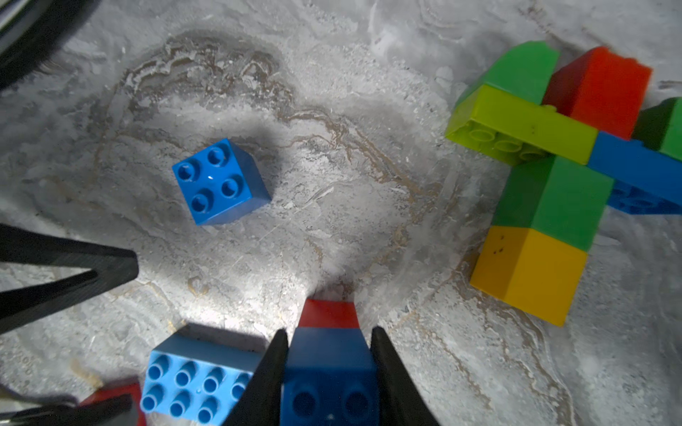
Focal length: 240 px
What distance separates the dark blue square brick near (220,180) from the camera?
12.0 cm
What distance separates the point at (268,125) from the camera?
15.9 cm
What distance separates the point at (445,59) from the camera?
15.8 cm
